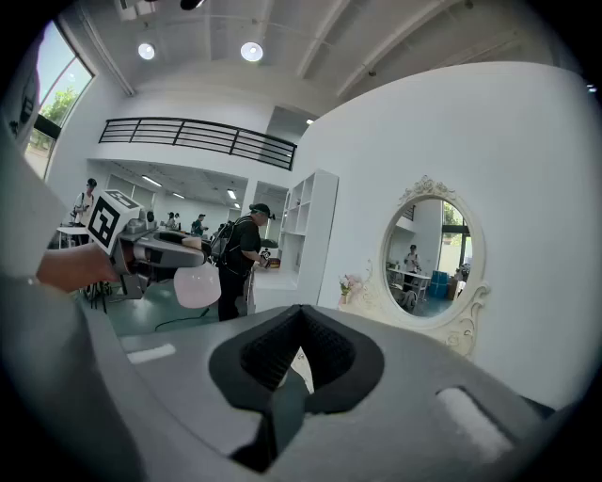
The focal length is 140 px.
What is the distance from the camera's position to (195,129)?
8.603 ft

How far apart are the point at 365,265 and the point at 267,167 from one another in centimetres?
337.1

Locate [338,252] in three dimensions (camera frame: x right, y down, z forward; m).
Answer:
(0.317, 0.129, 1.187)

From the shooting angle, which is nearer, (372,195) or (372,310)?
(372,310)

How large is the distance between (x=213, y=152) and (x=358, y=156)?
3.409 m

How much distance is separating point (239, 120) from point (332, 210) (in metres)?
4.208

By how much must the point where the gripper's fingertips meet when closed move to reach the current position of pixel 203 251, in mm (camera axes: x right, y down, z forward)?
(-141, -31, 85)

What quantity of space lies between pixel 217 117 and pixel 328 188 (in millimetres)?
4298

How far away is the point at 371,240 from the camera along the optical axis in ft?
2.814

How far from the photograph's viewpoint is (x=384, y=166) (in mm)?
822

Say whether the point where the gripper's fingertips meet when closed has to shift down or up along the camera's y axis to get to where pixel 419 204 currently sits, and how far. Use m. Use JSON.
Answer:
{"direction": "up", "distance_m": 0.229}

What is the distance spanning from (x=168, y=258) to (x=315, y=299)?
1357mm

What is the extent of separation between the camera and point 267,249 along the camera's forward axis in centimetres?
249.1

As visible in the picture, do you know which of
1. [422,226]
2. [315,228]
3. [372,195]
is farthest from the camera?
[315,228]

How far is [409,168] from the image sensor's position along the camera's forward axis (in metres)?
0.639

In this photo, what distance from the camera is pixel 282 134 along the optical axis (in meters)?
3.856

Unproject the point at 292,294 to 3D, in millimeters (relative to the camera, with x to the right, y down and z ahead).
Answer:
(-81, 514, 1237)

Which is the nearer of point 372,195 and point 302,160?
point 372,195

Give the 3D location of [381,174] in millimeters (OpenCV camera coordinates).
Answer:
(545, -428, 843)

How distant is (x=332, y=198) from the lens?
53.97 inches

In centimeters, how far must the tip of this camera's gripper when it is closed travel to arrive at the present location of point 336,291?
111.0

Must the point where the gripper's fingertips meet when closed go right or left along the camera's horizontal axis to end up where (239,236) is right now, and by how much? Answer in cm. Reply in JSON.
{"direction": "left", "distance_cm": 63.7}

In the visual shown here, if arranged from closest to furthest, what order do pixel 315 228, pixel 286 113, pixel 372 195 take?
pixel 372 195 < pixel 315 228 < pixel 286 113

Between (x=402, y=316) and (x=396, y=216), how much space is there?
1.735 feet

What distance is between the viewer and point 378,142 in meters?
0.882

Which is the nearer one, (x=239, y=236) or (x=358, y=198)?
(x=358, y=198)

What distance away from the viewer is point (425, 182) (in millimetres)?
530
